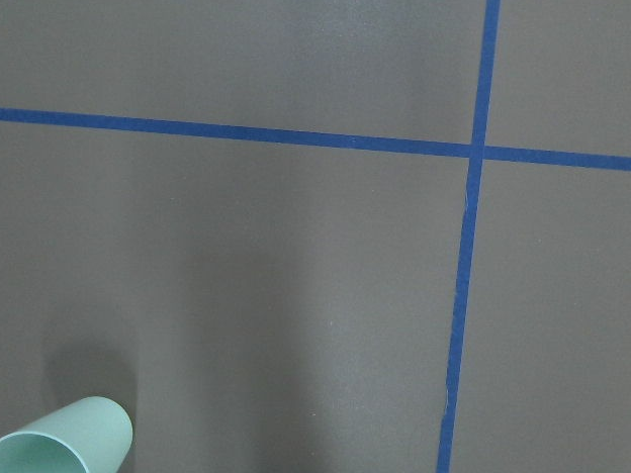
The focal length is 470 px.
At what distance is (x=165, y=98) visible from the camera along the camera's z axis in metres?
0.357

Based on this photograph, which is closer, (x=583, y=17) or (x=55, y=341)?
(x=583, y=17)

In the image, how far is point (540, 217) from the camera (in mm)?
350

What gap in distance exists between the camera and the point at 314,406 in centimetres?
36.4

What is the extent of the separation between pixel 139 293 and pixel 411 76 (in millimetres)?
267

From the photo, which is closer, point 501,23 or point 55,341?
point 501,23

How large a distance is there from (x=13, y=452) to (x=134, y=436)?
3.35 inches

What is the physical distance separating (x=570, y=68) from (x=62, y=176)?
0.394 meters

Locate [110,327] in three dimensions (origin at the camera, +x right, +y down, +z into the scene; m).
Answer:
(-0.161, 0.072, 0.367)

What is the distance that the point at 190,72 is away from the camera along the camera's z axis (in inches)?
13.98

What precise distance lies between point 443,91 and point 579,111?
102mm

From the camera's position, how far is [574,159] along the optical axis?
0.347 meters

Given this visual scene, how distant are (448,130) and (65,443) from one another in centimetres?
33.3

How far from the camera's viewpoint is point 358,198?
1.163 ft

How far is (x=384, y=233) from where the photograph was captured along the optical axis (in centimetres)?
35.5

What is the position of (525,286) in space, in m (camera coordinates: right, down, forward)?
(0.159, 0.038, 0.352)

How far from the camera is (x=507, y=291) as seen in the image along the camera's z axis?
0.353 metres

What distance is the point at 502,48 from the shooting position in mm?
344

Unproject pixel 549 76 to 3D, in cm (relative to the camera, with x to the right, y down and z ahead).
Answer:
(17.3, -11.8, 34.4)

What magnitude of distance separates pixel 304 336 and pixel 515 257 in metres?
0.171
